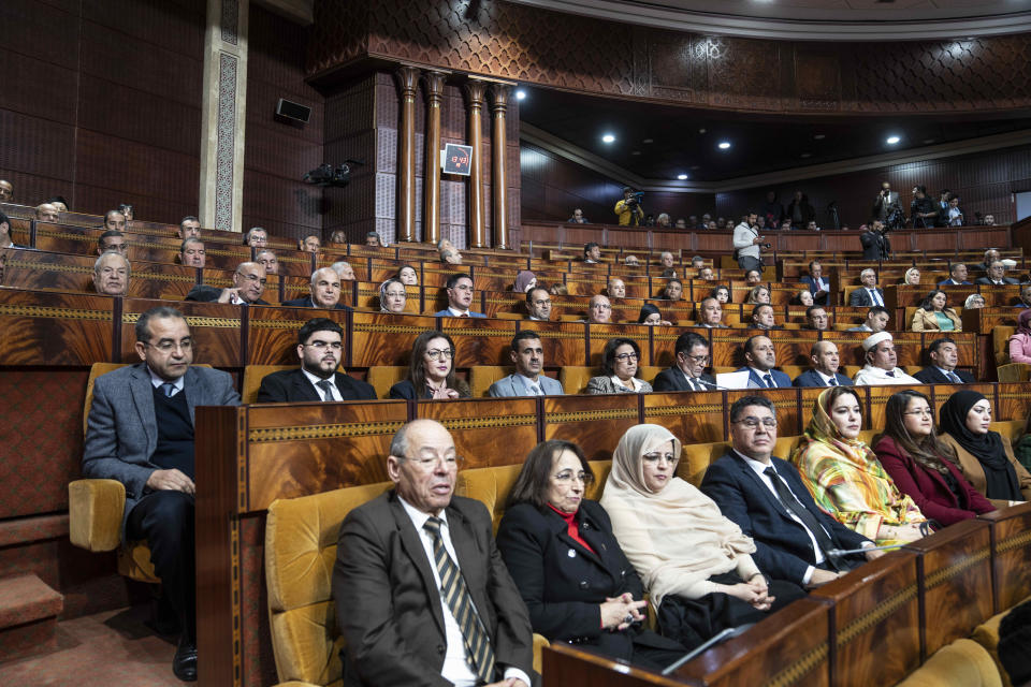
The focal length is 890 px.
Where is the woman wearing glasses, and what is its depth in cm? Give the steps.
Pixel: (575, 563)
Edge pixels: (523, 464), (643, 666)
Size in the image = sqrt((643 - 523)^2 + (666 - 464)^2) = 235 px
Real size ≈ 88.6 cm
Depth = focal length * real size / size in the image = 890 * 88.6 / 235 = 335.5 cm
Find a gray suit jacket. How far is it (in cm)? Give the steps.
Pixel: (139, 423)
Edge pixels: (83, 474), (205, 367)
Size in the image = sqrt((205 - 83)^2 + (474 - 367)^2) = 162 px
Real size ≈ 70.5 cm
Depth = focal length * real size / size in the image = 890 * 70.5 / 162 = 387.3 cm
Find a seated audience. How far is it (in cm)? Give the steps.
Pixel: (685, 544)
Edge pixels: (619, 443), (739, 624)
Size in the image = sqrt((739 - 619)^2 + (624 - 443)^2) = 217 px
Real size ≈ 90.2 cm
Depth = focal length * real size / size in the image = 890 * 90.2 / 217 = 369.9 cm
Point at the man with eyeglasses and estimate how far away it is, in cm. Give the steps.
Pixel: (779, 503)
Edge pixels: (729, 418), (830, 581)
Size in the image = sqrt((830 - 729)^2 + (581 - 418)^2) = 192 px
Real size ≈ 87.8 cm
Depth = focal length * real size / size in the image = 890 * 87.8 / 192 = 407.0 cm
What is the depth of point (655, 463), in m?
3.777
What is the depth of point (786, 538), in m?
3.930
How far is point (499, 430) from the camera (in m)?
4.003
